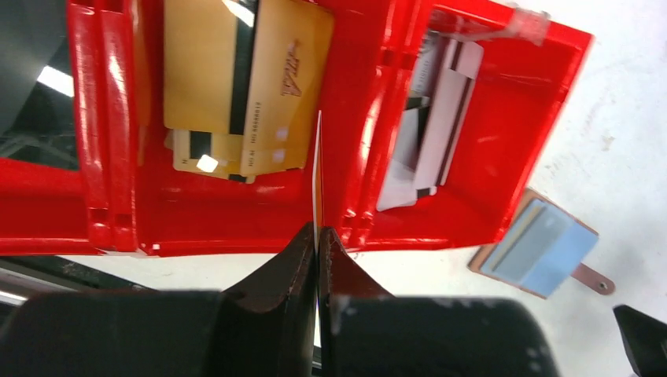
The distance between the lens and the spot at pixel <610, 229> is 0.42 m.
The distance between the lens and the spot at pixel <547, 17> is 0.17 m.
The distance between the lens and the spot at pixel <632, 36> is 0.30 m.
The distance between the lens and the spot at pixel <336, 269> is 0.09 m.
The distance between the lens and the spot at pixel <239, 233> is 0.22 m.
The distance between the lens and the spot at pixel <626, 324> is 0.35 m.
